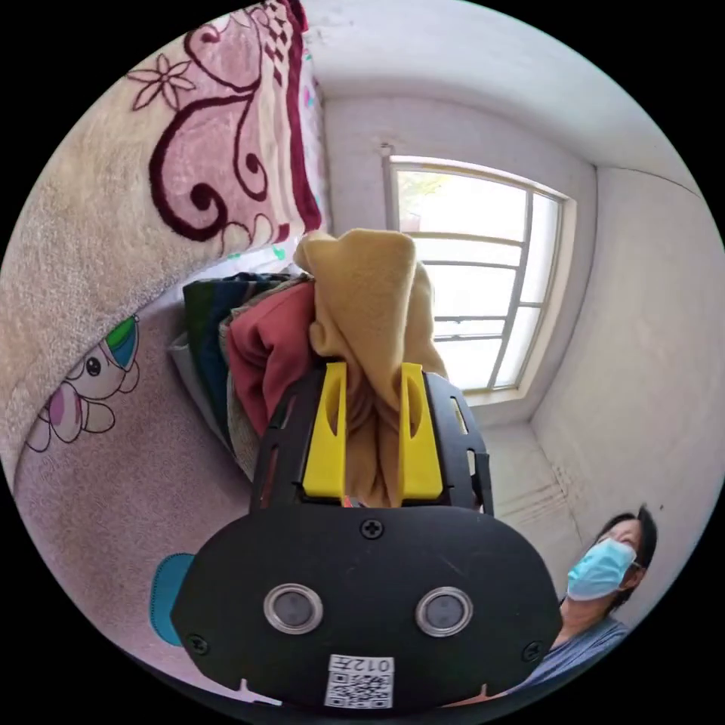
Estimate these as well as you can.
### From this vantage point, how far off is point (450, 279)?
176 centimeters

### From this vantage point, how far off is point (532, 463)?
218 centimeters

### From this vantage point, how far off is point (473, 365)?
237 centimeters

